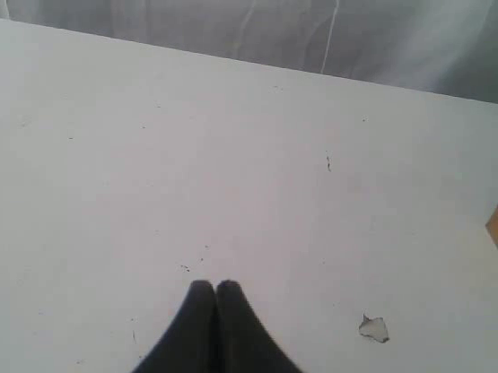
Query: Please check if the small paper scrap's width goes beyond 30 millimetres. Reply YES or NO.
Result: NO
